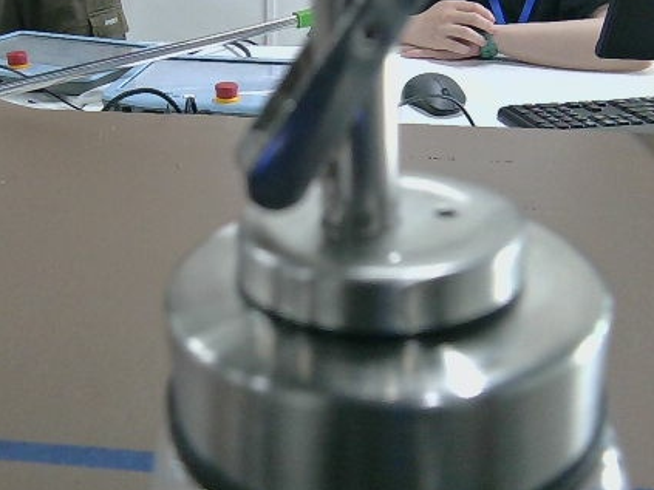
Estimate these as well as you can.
Tell me if pixel [379, 88] is beyond 10 inches from the camera. (Y/N) N.
Distance from camera: which is greater, pixel [0, 289] or pixel [192, 125]? Pixel [192, 125].
What's the distance from my viewpoint to pixel [407, 14]? 5.8 inches.
I'm checking: pixel [90, 285] further than 8 inches from the camera? (Y/N) Y.
